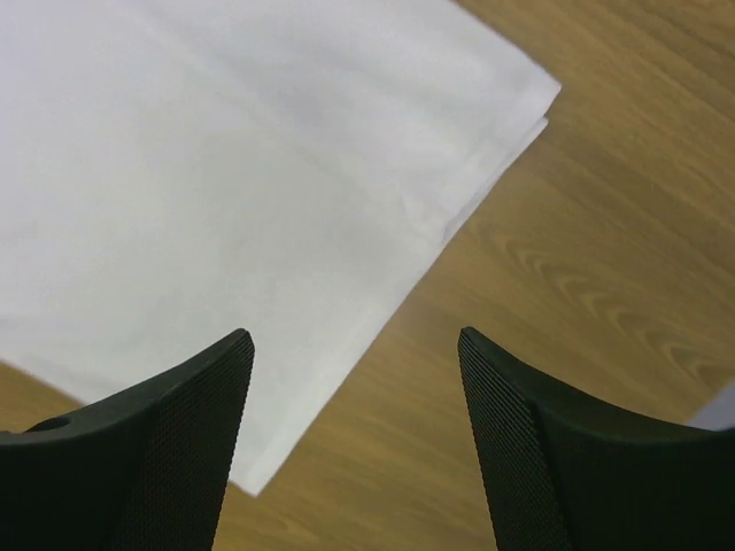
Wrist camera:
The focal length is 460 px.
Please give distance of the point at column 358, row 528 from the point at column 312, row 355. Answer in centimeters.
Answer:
17.0 cm
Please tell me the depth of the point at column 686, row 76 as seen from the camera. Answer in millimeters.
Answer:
245 mm
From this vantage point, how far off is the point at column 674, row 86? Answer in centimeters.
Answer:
24.7 cm
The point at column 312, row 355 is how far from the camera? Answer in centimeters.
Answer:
30.9 cm
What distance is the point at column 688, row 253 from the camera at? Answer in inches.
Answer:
11.2 in
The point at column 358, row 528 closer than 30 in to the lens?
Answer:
Yes
